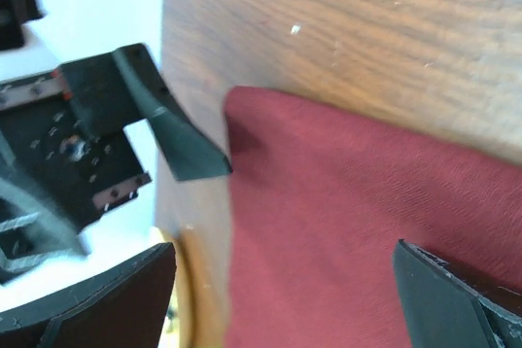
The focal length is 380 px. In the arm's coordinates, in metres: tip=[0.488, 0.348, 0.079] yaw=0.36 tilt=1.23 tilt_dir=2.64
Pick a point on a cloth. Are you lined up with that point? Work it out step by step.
Cloth: at (331, 184)
Where the gripper would land if lowered straight down: (382, 237)
Gap right in the picture: about -0.037 m
Gap up in the picture: about 0.024 m
Picture right, in the arm's axes = (cos(yaw), sin(yaw)) = (cos(0.36), sin(0.36)) = (0.936, 0.352)
Picture up, in the arm's axes = (-sin(yaw), cos(yaw)) = (-0.352, 0.936)
Move = gap right * picture right + gap up * picture up = -0.037 * (0.936, 0.352) + 0.024 * (-0.352, 0.936) = (-0.043, 0.009) m
Goal = tip + move = (0.488, 0.348) + (-0.043, 0.009) = (0.445, 0.357) m
Length of the move = sqrt((-0.043)^2 + 0.009^2) = 0.044 m
Lined up (within 0.02 m)? 0.044 >= 0.02, so no
